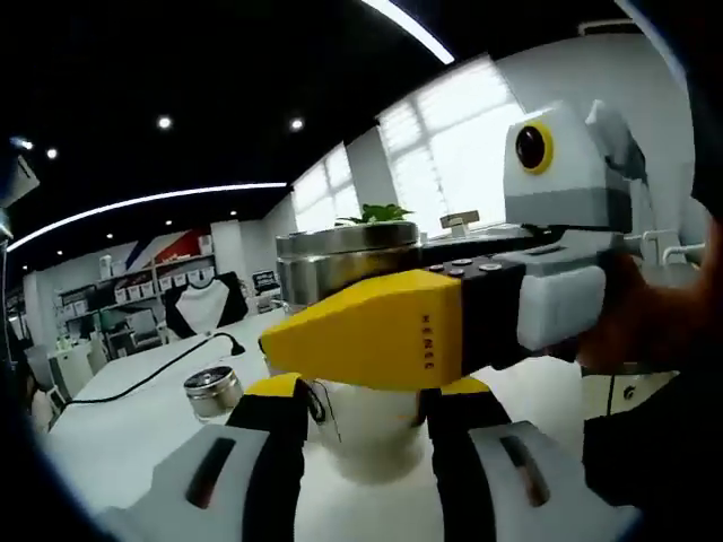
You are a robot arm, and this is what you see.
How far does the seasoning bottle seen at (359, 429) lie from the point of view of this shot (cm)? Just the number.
7.8

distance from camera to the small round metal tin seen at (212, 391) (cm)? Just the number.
11.3

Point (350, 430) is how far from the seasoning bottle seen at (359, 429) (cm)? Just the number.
0.4

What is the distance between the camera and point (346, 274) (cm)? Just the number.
6.7

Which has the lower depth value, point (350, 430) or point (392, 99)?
point (350, 430)

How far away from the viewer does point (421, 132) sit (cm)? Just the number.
231.9

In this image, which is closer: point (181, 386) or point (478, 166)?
point (181, 386)

